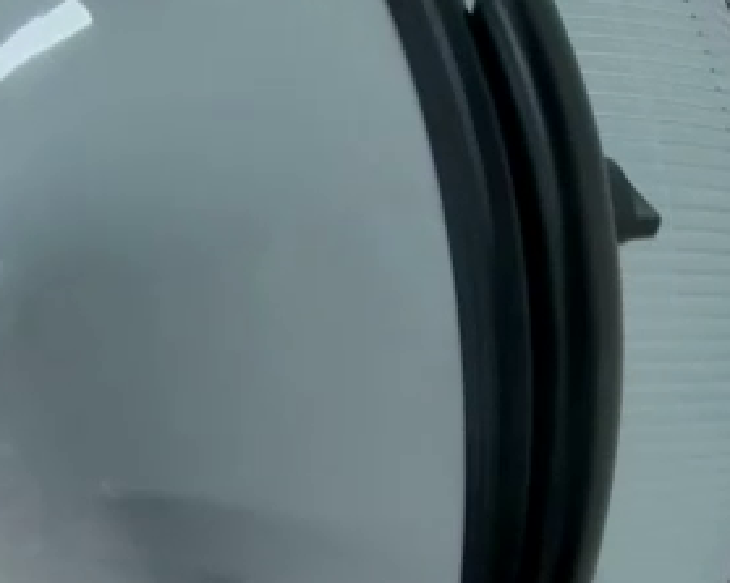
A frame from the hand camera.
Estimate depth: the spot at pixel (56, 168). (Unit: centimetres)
Maybe 12.5 centimetres.

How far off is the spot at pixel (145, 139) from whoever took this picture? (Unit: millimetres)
That's 127 millimetres.

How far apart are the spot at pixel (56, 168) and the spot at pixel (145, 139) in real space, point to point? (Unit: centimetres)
I get 3.9 centimetres.

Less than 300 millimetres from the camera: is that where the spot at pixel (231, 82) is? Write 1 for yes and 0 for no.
1

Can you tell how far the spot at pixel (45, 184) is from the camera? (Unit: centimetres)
It's roughly 12.4 centimetres from the lens.

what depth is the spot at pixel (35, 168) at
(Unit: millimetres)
The depth is 124 millimetres.

